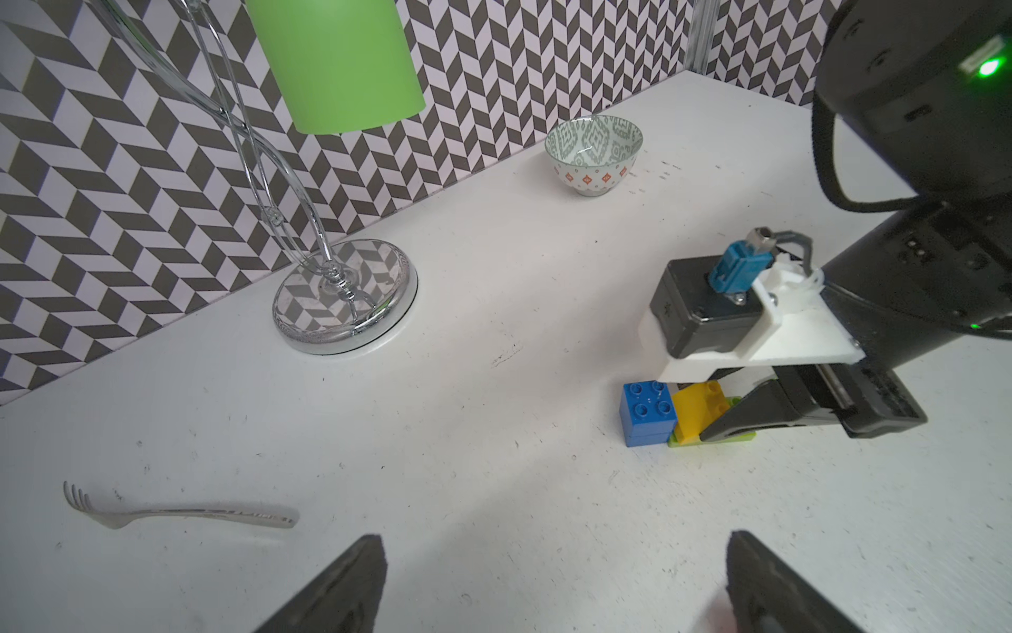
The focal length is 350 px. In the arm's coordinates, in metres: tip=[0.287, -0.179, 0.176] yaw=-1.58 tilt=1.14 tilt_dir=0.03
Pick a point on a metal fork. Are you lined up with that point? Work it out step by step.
Metal fork: pixel (114, 519)
Where the gripper would land if it went straight down: (557, 593)
Gap right in the picture: about -0.326 m
Gap up in the picture: about 0.045 m
Picture right, in the arm's axes = (cos(yaw), sin(yaw)) = (cos(-1.58), sin(-1.58)) = (-0.009, -1.000)
Picture up, in the arm's axes = (-sin(yaw), cos(yaw)) = (1.000, -0.009)
Move = gap right * picture right + gap up * picture up = -0.326 * (-0.009, -1.000) + 0.045 * (1.000, -0.009) = (0.048, 0.326) m
Goal = tip + move = (0.287, -0.179) + (0.048, 0.326) = (0.335, 0.147) m
Length of the move = sqrt(0.048^2 + 0.326^2) = 0.330 m
Lined up (within 0.02 m)? 0.330 >= 0.02, so no
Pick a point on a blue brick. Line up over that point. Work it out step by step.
Blue brick: pixel (648, 410)
Where the gripper would land if it went straight down: (557, 593)
Gap right in the picture: about 0.069 m
Gap up in the picture: about 0.096 m
Picture right, in the arm's axes = (cos(yaw), sin(yaw)) = (cos(-1.58), sin(-1.58)) = (-0.009, -1.000)
Picture up, in the arm's axes = (-sin(yaw), cos(yaw)) = (1.000, -0.009)
Move = gap right * picture right + gap up * picture up = 0.069 * (-0.009, -1.000) + 0.096 * (1.000, -0.009) = (0.095, -0.070) m
Goal = tip + move = (0.287, -0.179) + (0.095, -0.070) = (0.382, -0.249) m
Length of the move = sqrt(0.095^2 + (-0.070)^2) = 0.118 m
Already lined up (within 0.02 m)? 0.118 >= 0.02, so no
